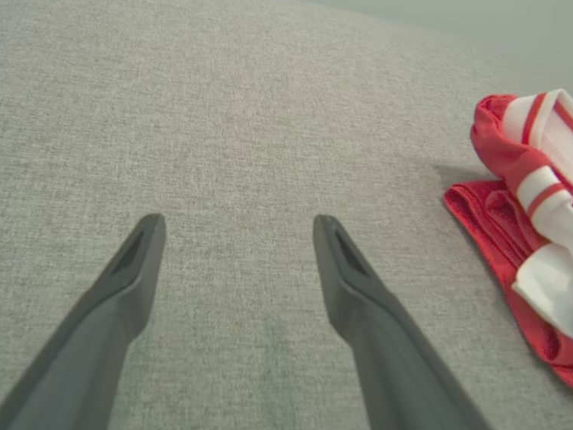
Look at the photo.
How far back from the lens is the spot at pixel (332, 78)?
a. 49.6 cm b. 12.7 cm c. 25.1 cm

c.

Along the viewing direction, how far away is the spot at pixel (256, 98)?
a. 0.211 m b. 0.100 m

a.

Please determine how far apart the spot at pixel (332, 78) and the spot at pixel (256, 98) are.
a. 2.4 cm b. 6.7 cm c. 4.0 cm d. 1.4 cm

b.

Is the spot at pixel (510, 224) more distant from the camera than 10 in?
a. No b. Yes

a.

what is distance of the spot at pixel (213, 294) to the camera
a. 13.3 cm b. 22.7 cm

a.

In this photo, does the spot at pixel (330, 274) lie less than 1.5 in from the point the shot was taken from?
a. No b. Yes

a.

